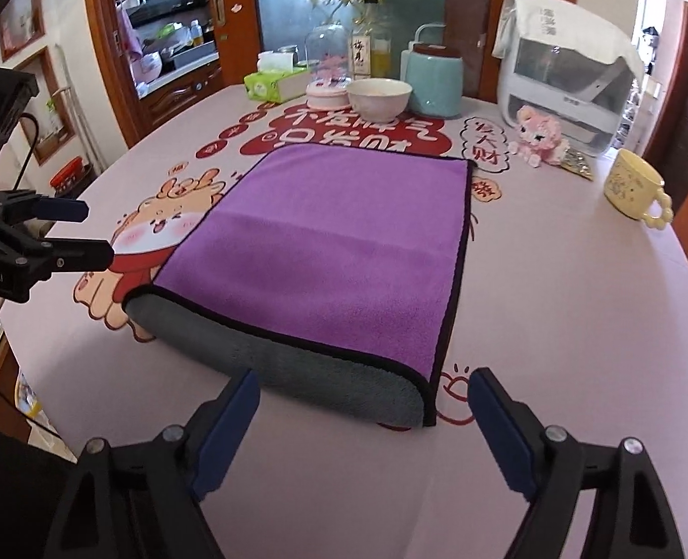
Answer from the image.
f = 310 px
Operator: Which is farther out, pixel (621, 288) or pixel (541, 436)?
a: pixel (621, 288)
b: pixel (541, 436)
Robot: a
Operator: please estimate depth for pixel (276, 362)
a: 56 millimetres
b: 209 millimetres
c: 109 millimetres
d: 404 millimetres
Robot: b
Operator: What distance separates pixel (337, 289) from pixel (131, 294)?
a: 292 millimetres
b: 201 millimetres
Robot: b
